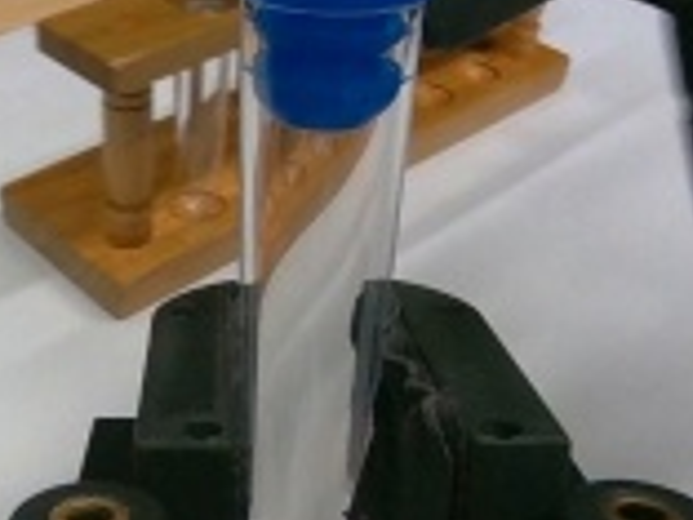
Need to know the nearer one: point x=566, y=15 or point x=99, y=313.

point x=99, y=313

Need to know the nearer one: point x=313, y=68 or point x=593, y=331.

point x=313, y=68

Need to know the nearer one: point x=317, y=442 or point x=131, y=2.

point x=317, y=442

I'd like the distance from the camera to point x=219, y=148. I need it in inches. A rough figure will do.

12 inches

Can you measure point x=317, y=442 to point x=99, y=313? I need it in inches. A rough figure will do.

9 inches

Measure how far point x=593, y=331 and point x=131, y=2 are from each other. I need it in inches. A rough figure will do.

7 inches

